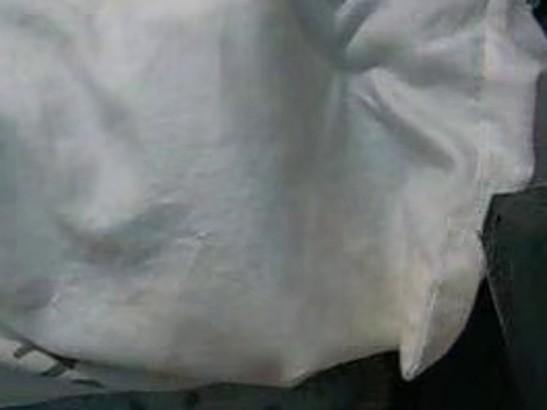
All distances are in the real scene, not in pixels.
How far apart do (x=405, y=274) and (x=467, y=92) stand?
5.5 cm

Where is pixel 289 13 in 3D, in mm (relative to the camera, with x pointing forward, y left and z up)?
(239, -4, 54)

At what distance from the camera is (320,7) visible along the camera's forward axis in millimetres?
247

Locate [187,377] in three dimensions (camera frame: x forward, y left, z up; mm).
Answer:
(253, 26, -52)

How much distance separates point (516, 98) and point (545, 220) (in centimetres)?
16.1

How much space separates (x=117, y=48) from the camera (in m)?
0.241

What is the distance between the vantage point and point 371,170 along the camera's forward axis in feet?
0.816

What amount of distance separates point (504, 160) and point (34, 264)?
13.8 cm

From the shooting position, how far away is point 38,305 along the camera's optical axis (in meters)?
0.250

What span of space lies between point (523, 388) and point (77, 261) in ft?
0.550

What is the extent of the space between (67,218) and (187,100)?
0.050 meters

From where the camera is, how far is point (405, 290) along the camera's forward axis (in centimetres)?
24.1

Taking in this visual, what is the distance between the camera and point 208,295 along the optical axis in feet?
0.785

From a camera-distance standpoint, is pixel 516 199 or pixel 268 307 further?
pixel 268 307

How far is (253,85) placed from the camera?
0.234 metres

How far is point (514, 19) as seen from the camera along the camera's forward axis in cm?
26.1

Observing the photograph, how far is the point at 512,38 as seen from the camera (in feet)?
0.840

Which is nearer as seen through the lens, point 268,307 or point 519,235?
point 519,235

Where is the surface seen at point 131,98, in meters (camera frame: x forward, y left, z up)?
(0.236, 0.041, 0.030)
